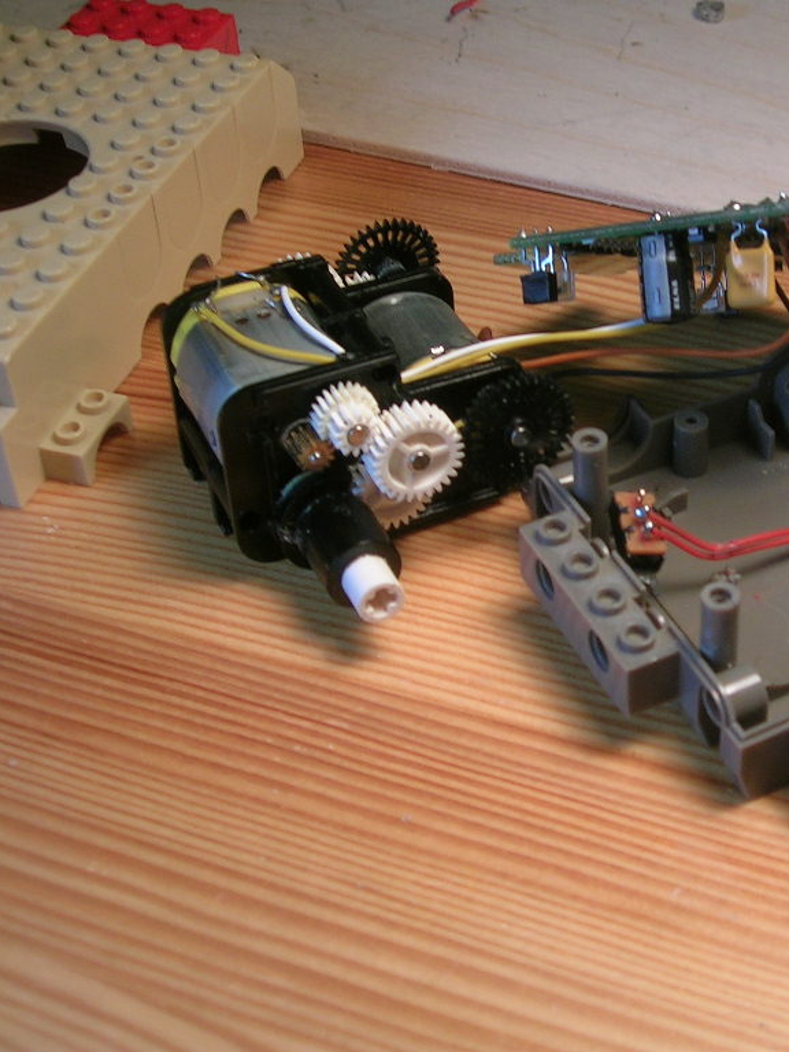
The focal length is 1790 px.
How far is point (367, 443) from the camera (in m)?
0.26
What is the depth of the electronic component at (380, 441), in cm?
28.0
